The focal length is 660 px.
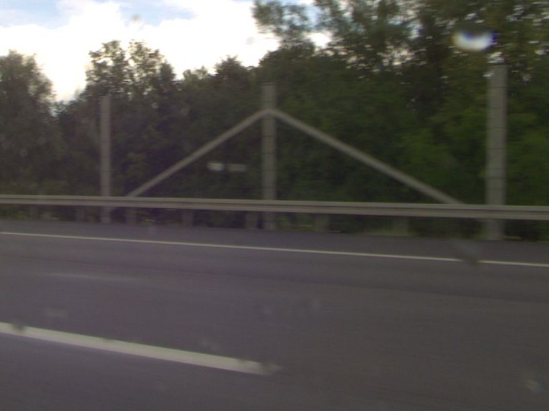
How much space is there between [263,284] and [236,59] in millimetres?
48792

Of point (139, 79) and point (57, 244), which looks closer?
point (57, 244)

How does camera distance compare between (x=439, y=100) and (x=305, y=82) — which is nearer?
(x=439, y=100)

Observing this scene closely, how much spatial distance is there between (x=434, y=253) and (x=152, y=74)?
41.5 m

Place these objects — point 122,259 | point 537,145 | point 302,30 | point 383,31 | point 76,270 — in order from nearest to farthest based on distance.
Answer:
point 76,270
point 122,259
point 537,145
point 383,31
point 302,30

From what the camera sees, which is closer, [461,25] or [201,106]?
[461,25]

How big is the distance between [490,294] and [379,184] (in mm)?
32111

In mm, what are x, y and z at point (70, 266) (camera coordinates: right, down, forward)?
(-3219, 956, 10145)

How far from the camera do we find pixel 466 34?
38329 millimetres

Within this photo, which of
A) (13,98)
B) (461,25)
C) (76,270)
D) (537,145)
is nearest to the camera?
(76,270)

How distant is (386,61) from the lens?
150 feet

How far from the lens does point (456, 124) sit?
127 feet

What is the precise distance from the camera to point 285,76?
46.3 m

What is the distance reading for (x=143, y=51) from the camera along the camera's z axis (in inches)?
2088

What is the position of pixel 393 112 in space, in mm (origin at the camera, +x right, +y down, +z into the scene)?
(6426, -5066, 38923)

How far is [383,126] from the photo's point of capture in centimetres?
4162

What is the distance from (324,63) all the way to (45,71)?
2364 cm

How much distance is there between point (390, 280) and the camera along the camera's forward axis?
9.78 meters

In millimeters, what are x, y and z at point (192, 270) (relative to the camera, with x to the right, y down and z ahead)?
(-1266, 966, 10104)

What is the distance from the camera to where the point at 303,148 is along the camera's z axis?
40.7m

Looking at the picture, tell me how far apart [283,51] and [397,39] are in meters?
13.1

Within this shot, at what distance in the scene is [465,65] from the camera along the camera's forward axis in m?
39.0

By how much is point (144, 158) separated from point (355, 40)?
58.4 feet
